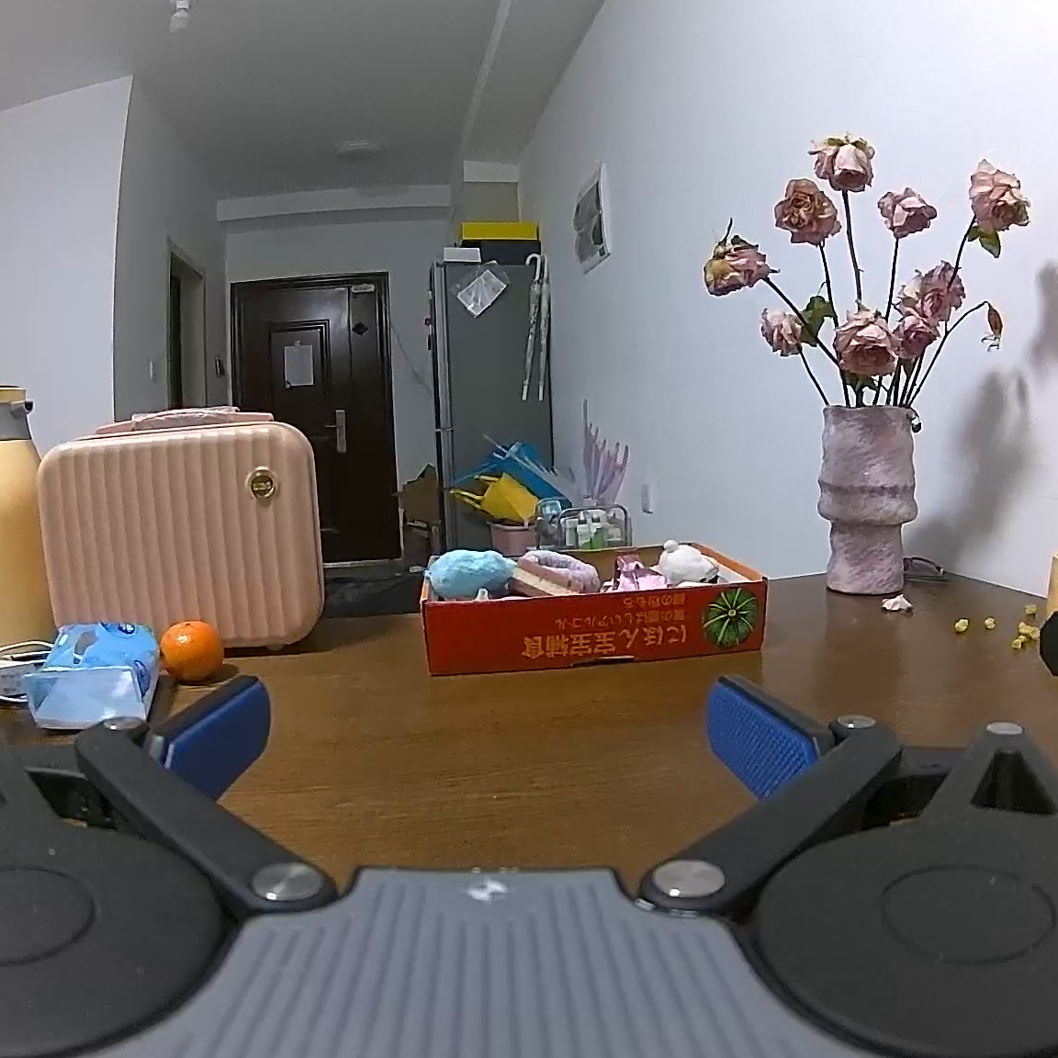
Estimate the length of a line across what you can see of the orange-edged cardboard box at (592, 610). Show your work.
Real size ≈ 32.2 cm
Endpoints: (424, 628), (766, 592)
Apparent size = sqrt((766 - 424)^2 + (628 - 592)^2) = 344 px
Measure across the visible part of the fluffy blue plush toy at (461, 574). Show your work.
Real size ≈ 8.3 cm
Endpoints: (426, 574), (512, 574)
Apparent size = 512 - 426 = 86 px
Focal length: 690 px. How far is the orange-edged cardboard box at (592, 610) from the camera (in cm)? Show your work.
Distance = focal length * real size / apparent size = 690 * 32.2 / 344 = 64.6 cm
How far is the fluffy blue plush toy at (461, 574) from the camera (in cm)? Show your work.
Distance = focal length * real size / apparent size = 690 * 8.3 / 86 = 66.6 cm
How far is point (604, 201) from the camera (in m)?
2.296
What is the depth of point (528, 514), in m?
2.804
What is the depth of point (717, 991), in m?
0.043
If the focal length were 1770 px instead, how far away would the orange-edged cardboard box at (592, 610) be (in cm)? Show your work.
Distance = focal length * real size / apparent size = 1770 * 32.2 / 344 = 165.7 cm
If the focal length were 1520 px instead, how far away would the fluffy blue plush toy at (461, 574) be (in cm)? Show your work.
Distance = focal length * real size / apparent size = 1520 * 8.3 / 86 = 146.7 cm
